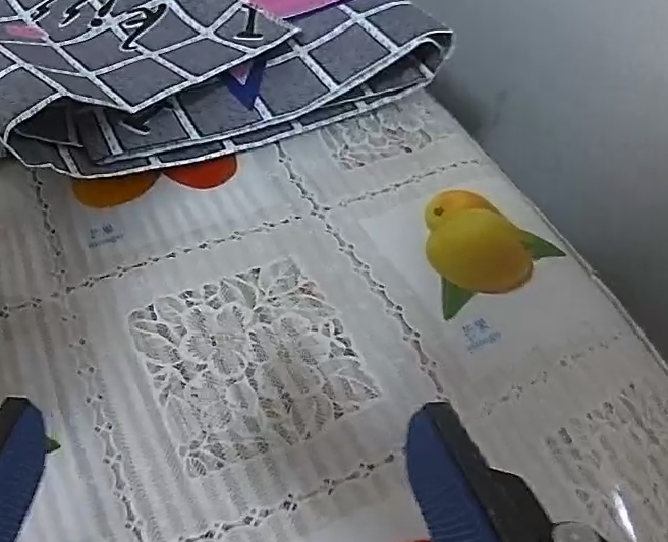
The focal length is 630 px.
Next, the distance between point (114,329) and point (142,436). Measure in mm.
49
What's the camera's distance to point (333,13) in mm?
348
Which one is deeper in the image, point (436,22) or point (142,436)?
point (436,22)
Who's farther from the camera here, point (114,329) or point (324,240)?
point (324,240)
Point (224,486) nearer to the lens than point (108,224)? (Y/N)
Y.
